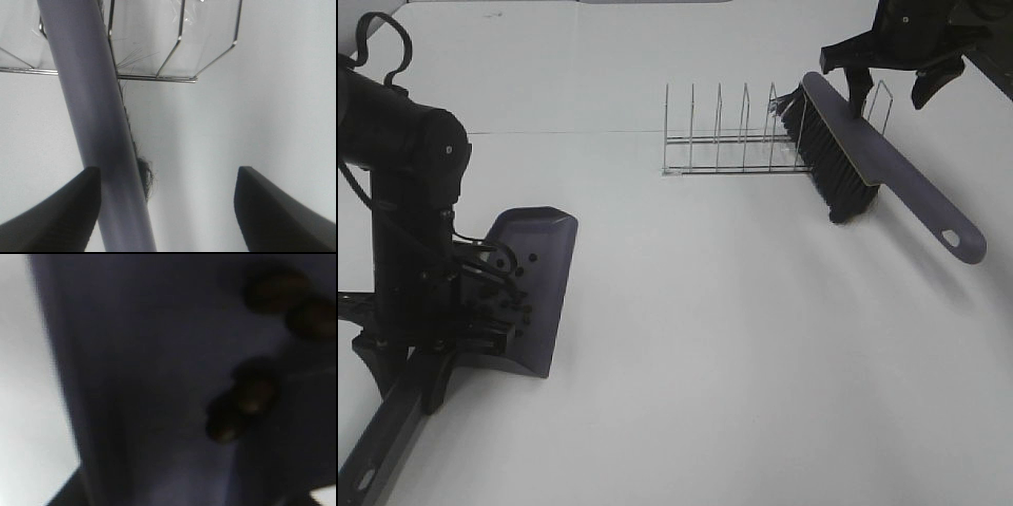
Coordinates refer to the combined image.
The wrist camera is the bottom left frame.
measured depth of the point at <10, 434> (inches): 6.5
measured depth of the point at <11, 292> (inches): 4.7
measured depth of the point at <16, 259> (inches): 4.5
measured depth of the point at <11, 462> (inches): 7.1
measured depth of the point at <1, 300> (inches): 4.8
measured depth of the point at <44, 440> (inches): 6.6
